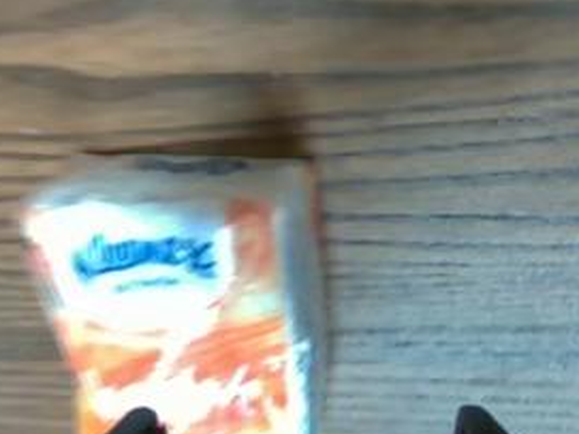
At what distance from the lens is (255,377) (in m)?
0.136

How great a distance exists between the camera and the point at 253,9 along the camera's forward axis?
0.423 feet

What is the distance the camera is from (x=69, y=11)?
13.8 cm

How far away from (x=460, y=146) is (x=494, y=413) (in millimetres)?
64

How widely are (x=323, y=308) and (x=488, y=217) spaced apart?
4.1cm

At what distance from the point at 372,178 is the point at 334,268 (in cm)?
2.3

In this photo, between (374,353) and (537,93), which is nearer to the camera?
(537,93)

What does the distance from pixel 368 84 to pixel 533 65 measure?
3.0 cm

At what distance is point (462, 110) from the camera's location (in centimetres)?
12.8

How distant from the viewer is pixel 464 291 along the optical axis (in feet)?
0.475

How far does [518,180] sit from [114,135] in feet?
0.272

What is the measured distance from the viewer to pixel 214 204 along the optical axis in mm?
125

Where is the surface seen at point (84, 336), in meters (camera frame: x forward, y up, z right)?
(0.139, -0.024, -0.041)

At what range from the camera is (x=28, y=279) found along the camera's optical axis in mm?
171

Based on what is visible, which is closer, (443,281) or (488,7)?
(488,7)

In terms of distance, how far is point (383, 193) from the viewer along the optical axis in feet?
0.457

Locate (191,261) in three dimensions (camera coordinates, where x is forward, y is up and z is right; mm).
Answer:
(127, -8, -18)

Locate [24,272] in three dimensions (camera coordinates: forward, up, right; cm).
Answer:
(17.0, -1.3, -6.5)

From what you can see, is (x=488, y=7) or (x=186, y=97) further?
(x=186, y=97)

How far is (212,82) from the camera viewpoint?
0.137m

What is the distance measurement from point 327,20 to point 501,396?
90 millimetres
